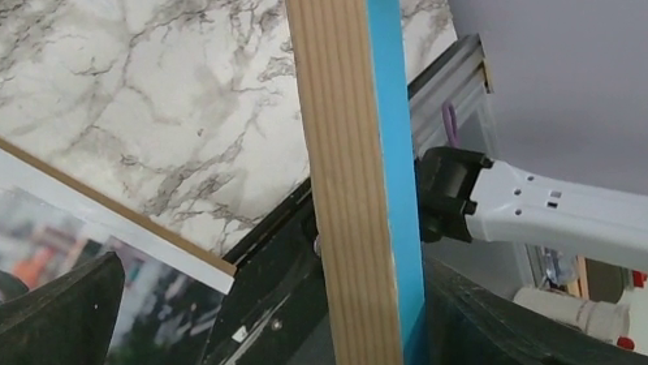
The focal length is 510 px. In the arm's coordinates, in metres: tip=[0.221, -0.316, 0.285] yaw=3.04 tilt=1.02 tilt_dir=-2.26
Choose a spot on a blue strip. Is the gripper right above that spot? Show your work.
Blue strip: pixel (407, 249)
Spot straight below the gripper: (17, 207)
Gap right in the picture ≈ -0.004 m
Gap up in the picture ≈ 0.013 m (as if seen from straight overhead; perspective puts the point's pixel below the landing spot)
Picture right, in the arm's axes = (cos(yaw), sin(yaw)) = (cos(3.04), sin(3.04)) = (-0.995, 0.101)
Picture up, in the arm's axes = (-sin(yaw), cos(yaw)) = (-0.101, -0.995)
Move = gap right * picture right + gap up * picture up = -0.004 * (-0.995, 0.101) + 0.013 * (-0.101, -0.995) = (0.003, -0.013) m
New position = tip + move = (0.221, -0.316) + (0.003, -0.013) = (0.224, -0.329) m
Distance to move = sqrt(0.003^2 + (-0.013)^2) = 0.013 m
Lined up (within 0.02 m)? 0.013 < 0.02, so yes
